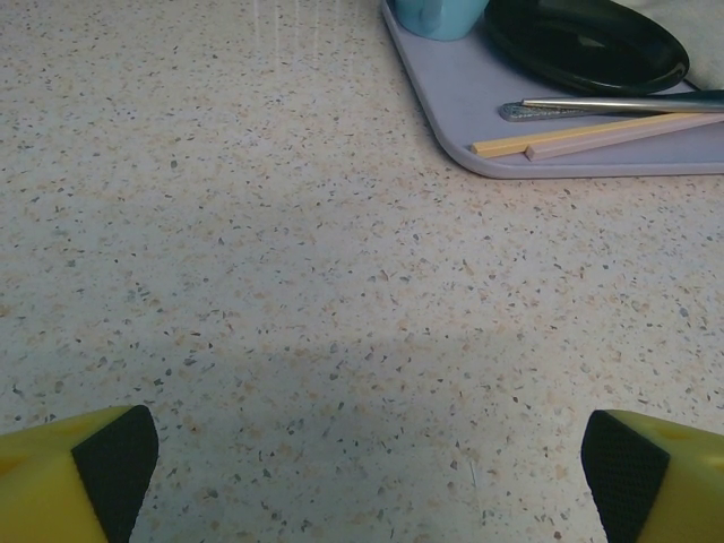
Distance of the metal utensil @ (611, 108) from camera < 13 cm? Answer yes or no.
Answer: No.
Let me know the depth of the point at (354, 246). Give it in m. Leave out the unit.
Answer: 0.204
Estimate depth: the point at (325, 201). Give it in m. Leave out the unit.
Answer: 0.218
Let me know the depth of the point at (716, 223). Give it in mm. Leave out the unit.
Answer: 245
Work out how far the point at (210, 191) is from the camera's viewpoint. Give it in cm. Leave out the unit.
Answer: 21.3
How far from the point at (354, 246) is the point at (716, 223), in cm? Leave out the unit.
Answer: 20.8
